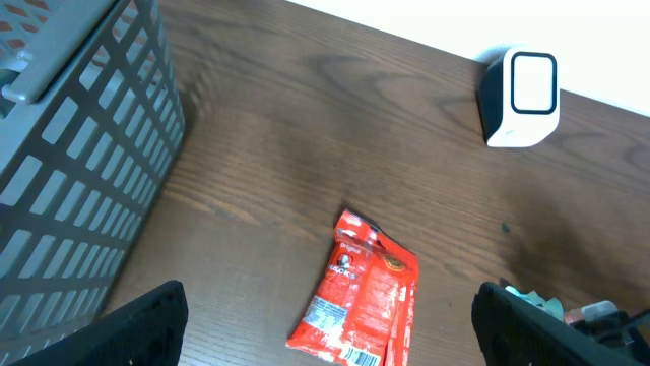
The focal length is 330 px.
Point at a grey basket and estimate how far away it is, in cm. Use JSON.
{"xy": [93, 123], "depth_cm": 20.3}
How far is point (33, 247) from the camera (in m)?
0.186
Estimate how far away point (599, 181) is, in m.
0.513
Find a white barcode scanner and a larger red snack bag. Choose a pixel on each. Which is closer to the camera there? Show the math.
White barcode scanner: pixel (518, 93), depth ~ 44.5 cm
Larger red snack bag: pixel (355, 326), depth ~ 36.2 cm
Compare the depths: 36.2 < 44.5
Closer: larger red snack bag
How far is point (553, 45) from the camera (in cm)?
48.5
